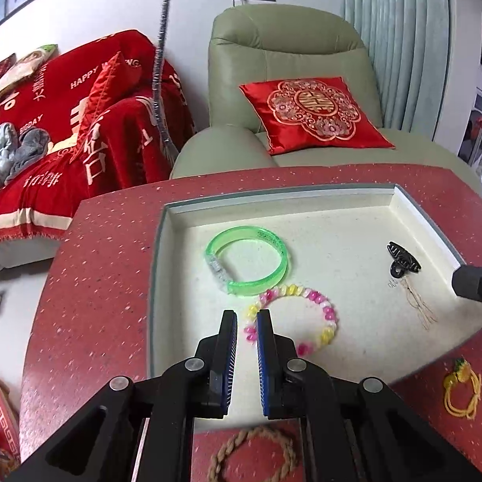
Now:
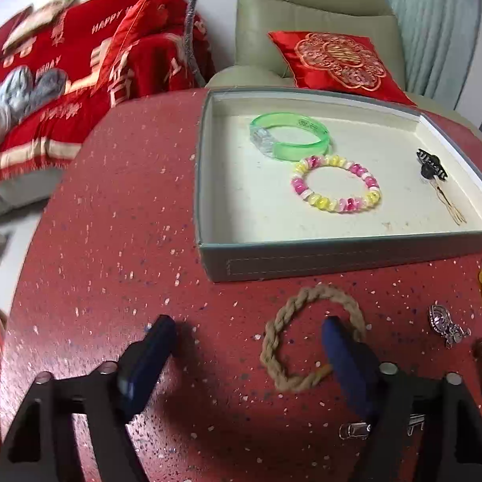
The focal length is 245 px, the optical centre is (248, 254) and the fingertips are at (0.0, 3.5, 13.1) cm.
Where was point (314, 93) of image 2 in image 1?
[274, 193]
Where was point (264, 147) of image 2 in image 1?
[220, 283]
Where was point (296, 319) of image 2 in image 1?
[237, 451]
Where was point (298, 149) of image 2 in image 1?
[253, 286]
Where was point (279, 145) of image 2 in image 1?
[233, 284]
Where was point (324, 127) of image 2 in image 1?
[283, 244]
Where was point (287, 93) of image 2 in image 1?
[247, 197]
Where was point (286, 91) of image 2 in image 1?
[245, 195]
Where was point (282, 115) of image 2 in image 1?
[240, 230]
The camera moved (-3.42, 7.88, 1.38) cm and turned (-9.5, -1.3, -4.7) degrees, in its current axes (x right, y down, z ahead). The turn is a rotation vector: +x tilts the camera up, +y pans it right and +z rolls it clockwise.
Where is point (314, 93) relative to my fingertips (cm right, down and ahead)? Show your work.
Match in image 1: (274, 193)
Lens distortion: too large to triangulate
Estimated depth ≈ 23.0 cm
Right of the camera ≈ 7.6 cm
Down from the camera ≈ -18.6 cm
From the fingertips = (right, down, depth) - fingertips = (7.6, -18.6, 23.0) - (0.0, 3.5, 13.1) = (7.6, -22.1, 9.9) cm
Would closing now pinch that exact spot? no
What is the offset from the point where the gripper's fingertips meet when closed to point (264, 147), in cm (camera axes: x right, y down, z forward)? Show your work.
Match in image 1: (220, 283)
Lens distortion: too large to triangulate
Estimated depth ≈ 19.6 cm
Right of the camera ≈ 1.5 cm
Down from the camera ≈ -9.2 cm
From the fingertips = (right, down, depth) - fingertips = (1.5, -9.2, 19.6) - (0.0, 3.5, 13.1) = (1.5, -12.7, 6.5) cm
Would closing now pinch that exact spot? no
